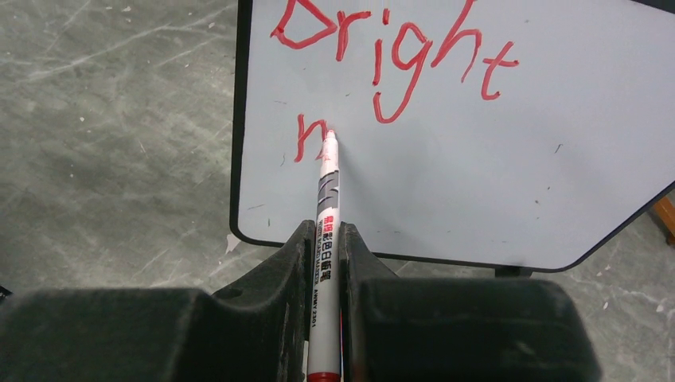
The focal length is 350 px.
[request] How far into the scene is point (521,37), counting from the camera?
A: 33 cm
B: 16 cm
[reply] B
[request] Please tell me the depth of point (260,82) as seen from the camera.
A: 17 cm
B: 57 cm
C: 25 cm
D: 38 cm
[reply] A
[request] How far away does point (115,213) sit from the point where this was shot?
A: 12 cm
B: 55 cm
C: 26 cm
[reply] C
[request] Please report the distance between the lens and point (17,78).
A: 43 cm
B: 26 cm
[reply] B
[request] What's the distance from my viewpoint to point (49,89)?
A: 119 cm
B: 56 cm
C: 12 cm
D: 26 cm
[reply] D
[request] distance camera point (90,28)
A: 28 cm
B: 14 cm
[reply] A
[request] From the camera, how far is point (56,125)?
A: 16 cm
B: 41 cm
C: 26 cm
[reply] C
